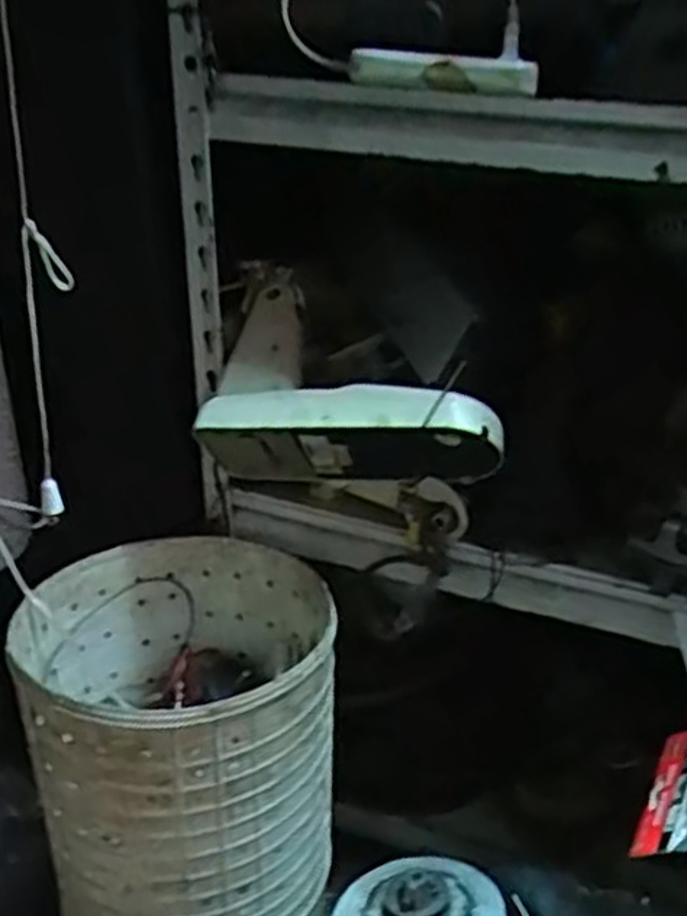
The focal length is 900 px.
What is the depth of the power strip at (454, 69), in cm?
65.4
